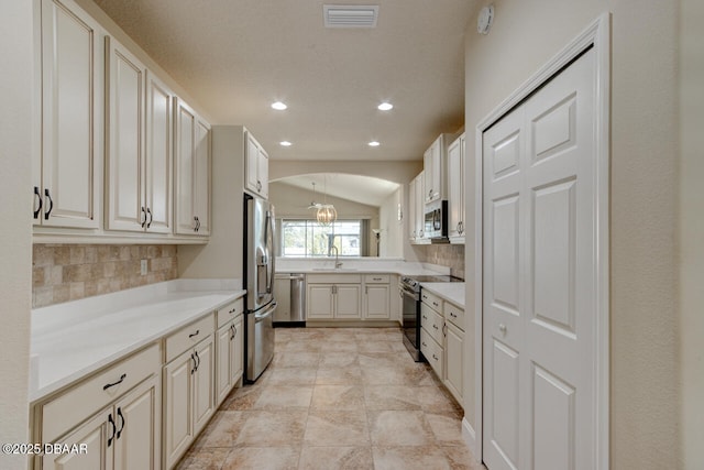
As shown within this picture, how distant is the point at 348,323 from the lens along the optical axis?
5320mm

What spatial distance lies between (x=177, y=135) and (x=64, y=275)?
1154mm

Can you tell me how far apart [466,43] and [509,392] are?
82.9 inches

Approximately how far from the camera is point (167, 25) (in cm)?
216

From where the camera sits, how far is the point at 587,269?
3.72ft

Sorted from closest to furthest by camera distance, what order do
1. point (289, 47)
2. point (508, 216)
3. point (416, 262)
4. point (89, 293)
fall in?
point (508, 216) → point (89, 293) → point (289, 47) → point (416, 262)

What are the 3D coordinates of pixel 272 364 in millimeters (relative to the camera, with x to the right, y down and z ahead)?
(-860, 1400, 3645)

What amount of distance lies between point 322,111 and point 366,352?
2803mm

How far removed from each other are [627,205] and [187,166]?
8.79 ft

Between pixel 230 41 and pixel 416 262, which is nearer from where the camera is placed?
pixel 230 41

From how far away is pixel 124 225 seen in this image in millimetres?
1821

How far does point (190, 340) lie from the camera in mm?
2031

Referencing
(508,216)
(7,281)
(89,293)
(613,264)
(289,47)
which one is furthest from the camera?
(289,47)

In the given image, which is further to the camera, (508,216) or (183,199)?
(183,199)

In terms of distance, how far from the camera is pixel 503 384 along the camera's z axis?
5.74ft

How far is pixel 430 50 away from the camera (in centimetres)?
244

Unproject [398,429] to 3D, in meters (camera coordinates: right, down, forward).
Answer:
(0.33, 1.38, 2.39)

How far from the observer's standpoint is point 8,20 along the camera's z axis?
722 mm

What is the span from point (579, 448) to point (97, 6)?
3.21 m

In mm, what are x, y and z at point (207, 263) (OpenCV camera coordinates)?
(-1310, 259, 3061)

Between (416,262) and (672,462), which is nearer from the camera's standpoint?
(672,462)

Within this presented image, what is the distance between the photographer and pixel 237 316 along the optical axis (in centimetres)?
291

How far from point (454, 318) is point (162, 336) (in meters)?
1.98
